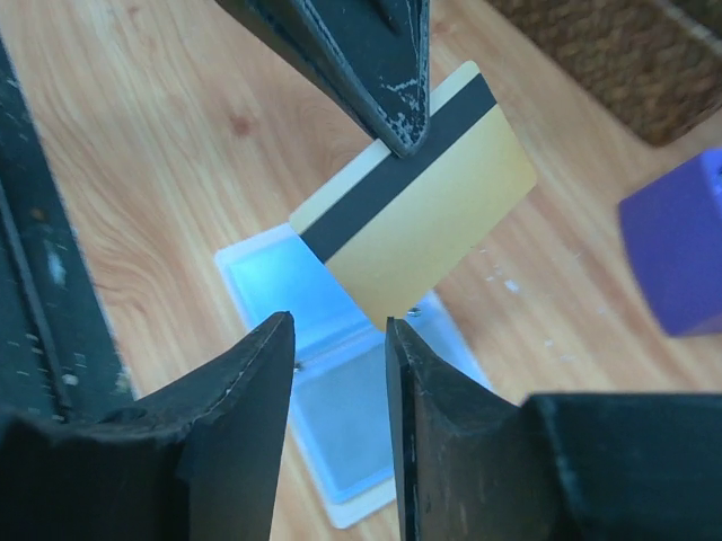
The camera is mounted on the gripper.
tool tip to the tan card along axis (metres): 0.031
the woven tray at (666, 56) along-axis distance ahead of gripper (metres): 0.209
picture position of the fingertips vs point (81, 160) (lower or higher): lower
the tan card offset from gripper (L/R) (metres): 0.017 right
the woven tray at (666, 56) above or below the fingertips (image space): above
